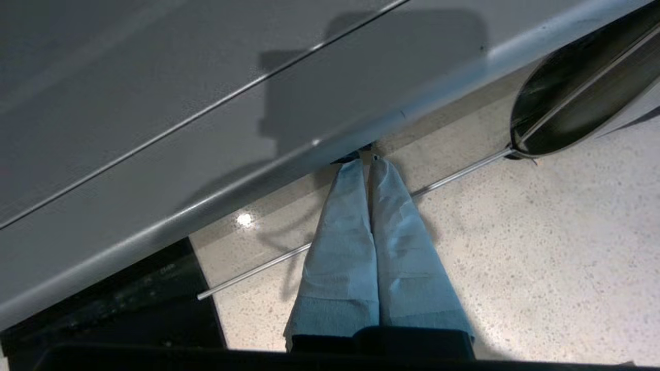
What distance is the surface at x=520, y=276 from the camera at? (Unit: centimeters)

31.1

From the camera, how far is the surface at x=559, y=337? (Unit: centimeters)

29.9

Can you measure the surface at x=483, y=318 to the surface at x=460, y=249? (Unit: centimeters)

6.8

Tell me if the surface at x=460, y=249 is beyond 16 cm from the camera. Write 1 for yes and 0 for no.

1

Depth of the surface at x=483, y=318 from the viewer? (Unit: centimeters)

31.6

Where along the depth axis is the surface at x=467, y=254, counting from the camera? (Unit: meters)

0.325

